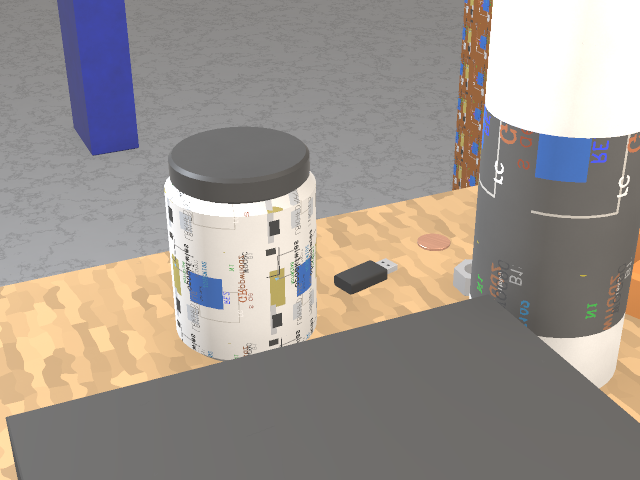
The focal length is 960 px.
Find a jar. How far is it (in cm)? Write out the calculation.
Pixel: (242, 241)
Opposite edges: (169, 249), (315, 236)
Size in the image = sqrt((315 - 169)^2 + (249 - 236)^2) = 147 px
Physical size ≈ 8.4 cm
Depth = focal length * physical size / size in the image = 960 * 8.4 / 147 = 54.9 cm
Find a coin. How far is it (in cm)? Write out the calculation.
Pixel: (433, 242)
Opposite edges: (417, 242), (449, 242)
Size in the image = 449 - 417 = 32 px
Physical size ≈ 2.3 cm
Depth = focal length * physical size / size in the image = 960 * 2.3 / 32 = 69.0 cm
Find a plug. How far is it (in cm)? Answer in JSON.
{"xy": [364, 275], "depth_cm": 63.9}
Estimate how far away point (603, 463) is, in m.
0.40
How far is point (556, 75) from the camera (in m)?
0.45
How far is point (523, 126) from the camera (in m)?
0.47
